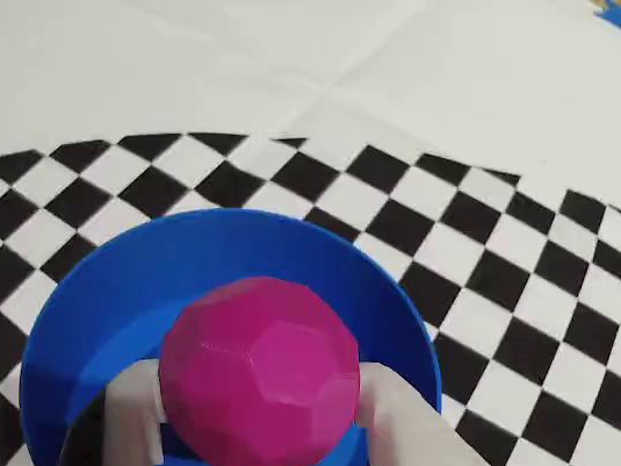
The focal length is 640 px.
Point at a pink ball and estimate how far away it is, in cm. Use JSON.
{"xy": [261, 374], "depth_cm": 10.4}
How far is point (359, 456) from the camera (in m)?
0.172
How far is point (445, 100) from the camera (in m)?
0.271
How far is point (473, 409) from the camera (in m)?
0.184
